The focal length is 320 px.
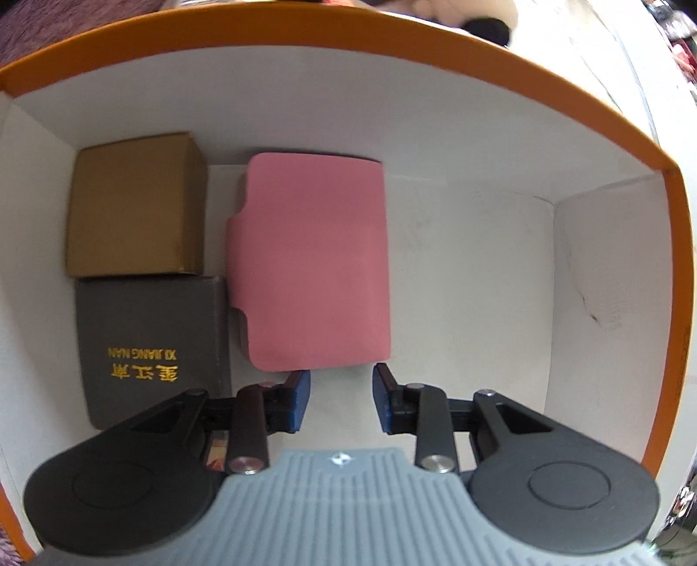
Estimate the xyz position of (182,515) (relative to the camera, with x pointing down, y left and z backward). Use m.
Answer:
(0.036, 0.028, -0.039)

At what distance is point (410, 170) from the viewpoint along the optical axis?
162 mm

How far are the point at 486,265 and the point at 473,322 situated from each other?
0.03 metres

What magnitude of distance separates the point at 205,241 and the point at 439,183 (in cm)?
13.0

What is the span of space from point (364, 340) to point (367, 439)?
6.1 cm

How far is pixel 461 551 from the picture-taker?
0.113 feet

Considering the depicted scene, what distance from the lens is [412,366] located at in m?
0.17

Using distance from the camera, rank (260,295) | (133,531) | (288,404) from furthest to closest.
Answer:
(260,295)
(288,404)
(133,531)

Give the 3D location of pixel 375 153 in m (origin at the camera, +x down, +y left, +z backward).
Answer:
(-0.069, -0.010, -0.146)

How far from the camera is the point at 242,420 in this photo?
7.2 centimetres

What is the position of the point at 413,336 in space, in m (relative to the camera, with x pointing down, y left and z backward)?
(0.021, -0.031, -0.171)

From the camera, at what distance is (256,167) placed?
0.14 m

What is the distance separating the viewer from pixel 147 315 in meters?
0.12

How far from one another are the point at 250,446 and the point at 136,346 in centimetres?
9.8

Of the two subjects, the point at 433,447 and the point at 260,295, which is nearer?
the point at 433,447

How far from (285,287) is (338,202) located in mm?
46

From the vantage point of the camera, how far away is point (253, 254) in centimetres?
13.6

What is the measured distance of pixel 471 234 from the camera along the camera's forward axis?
175 millimetres

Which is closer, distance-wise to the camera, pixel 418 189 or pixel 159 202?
pixel 159 202

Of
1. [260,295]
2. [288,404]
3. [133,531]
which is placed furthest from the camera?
[260,295]

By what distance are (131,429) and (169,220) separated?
0.287 ft

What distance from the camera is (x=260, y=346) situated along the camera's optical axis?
0.448ft
